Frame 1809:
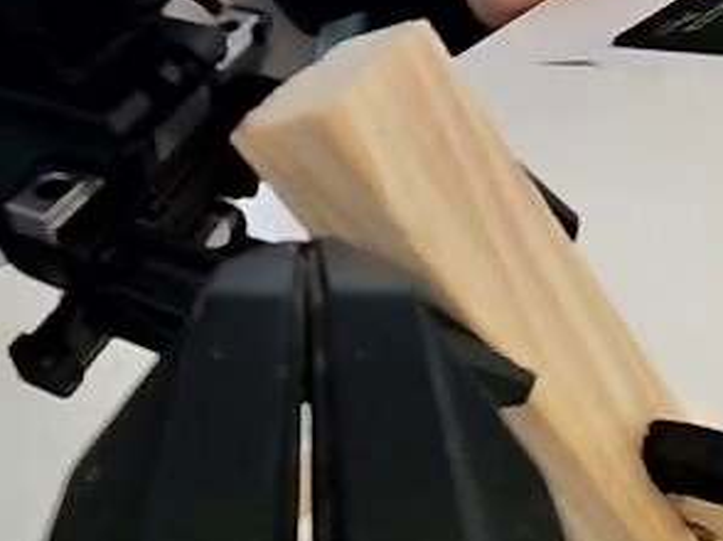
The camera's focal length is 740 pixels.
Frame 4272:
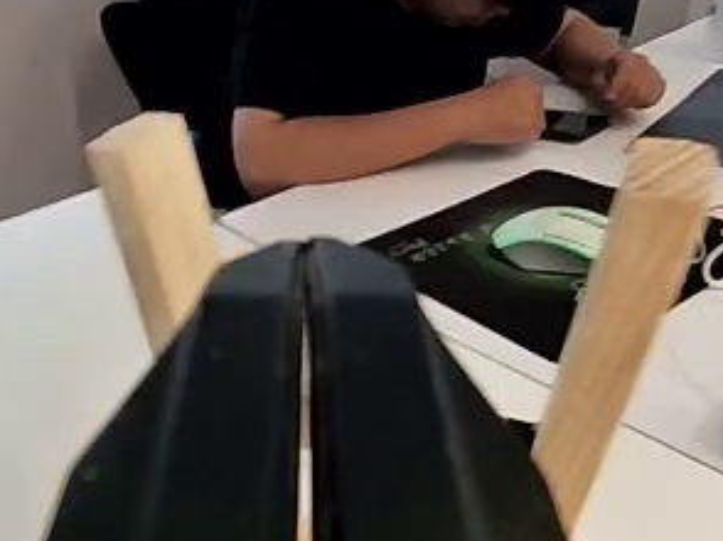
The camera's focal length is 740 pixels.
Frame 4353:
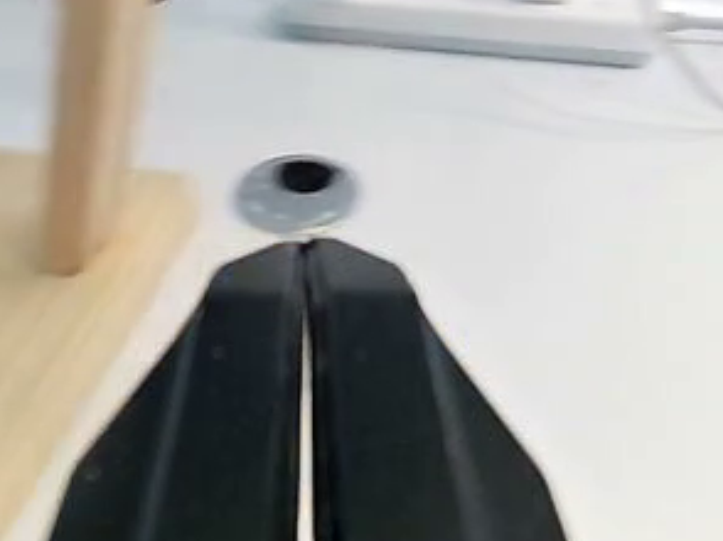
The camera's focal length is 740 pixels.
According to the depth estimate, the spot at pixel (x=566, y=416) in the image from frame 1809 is 128 millimeters from the camera.
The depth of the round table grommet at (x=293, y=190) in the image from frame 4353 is 335 millimeters.
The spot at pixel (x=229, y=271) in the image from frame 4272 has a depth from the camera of 86 millimeters.
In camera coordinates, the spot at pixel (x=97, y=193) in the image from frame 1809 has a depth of 182 millimeters.
